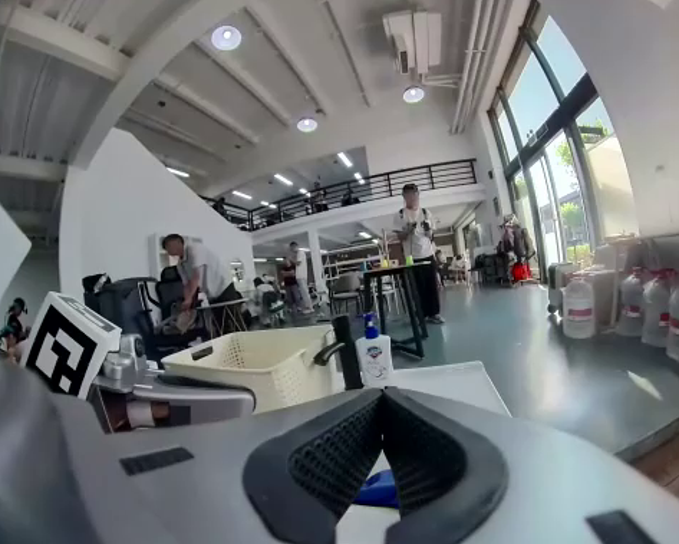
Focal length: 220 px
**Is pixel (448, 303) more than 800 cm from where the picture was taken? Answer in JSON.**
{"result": false}

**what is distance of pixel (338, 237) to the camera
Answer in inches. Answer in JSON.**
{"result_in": 287}

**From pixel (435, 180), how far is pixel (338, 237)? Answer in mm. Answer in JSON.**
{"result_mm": 3564}

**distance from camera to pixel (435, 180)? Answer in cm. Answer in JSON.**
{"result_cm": 563}

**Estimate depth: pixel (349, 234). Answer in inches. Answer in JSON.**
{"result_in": 287}

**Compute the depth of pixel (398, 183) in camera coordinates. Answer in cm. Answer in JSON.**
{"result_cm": 602}

